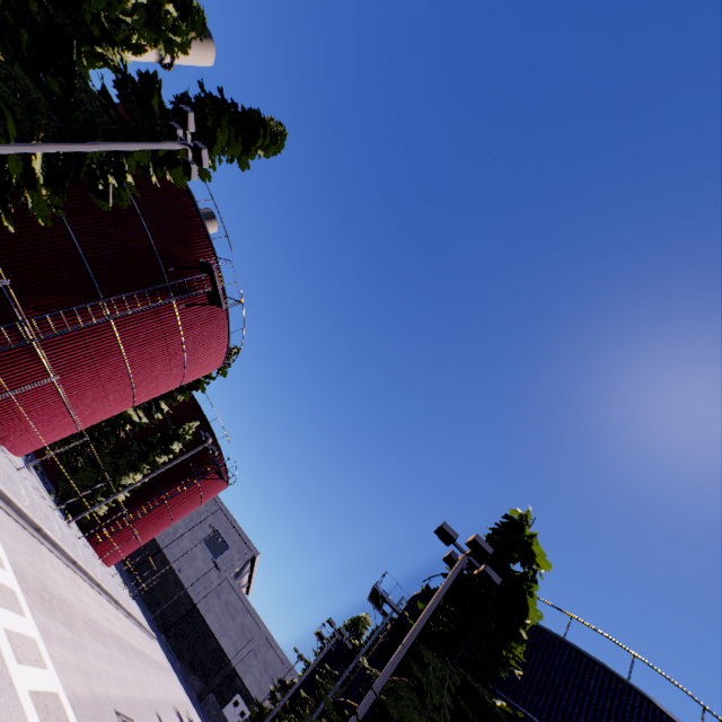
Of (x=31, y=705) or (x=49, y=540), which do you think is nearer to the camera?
(x=31, y=705)

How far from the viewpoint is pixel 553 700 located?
40.9ft

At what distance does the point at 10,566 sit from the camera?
10031mm

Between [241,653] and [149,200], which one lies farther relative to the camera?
[241,653]

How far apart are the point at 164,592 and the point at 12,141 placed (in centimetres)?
6148

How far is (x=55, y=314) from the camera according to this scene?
52.5ft

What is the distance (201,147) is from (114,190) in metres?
5.24

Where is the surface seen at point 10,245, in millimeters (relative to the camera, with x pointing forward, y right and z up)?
(14977, -14532, 4797)

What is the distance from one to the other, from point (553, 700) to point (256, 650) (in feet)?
177

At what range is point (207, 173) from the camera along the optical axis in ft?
59.4

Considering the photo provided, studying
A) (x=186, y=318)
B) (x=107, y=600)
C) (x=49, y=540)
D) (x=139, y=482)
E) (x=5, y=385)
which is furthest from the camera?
(x=139, y=482)

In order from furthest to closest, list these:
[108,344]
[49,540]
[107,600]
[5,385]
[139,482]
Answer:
[139,482] > [107,600] > [108,344] > [49,540] > [5,385]

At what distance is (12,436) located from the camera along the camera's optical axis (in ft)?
58.0

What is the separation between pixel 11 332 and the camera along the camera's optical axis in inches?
603

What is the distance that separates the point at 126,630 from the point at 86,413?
15603mm

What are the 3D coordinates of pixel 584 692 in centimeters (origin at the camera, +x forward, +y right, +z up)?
(1252, 776, -1148)

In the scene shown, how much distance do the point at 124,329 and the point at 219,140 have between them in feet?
34.1

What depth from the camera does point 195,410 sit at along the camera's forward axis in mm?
35219

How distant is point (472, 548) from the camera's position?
11797 mm

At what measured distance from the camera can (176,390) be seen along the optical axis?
32.0 metres

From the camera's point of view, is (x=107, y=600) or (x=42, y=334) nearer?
(x=42, y=334)

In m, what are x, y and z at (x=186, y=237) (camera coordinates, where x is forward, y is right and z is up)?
(19.66, -9.49, 6.73)

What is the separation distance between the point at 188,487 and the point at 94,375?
20598 mm
